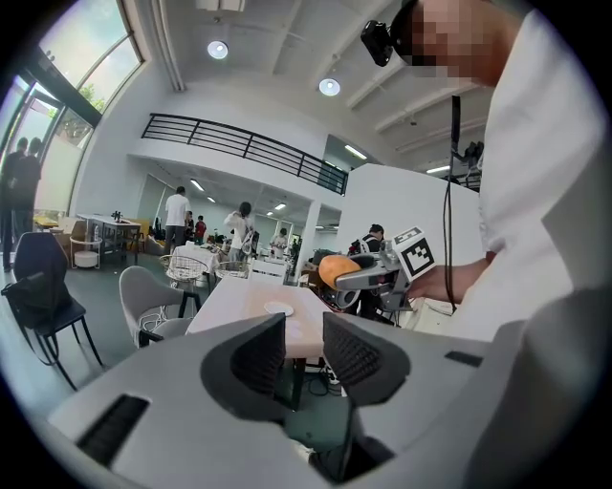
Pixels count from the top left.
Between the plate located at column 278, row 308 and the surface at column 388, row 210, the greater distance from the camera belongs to the surface at column 388, row 210.
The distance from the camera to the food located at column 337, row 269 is 28 cm.
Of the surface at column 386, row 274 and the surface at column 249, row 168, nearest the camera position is the surface at column 386, row 274.
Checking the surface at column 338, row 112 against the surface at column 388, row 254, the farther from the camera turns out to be the surface at column 338, row 112.
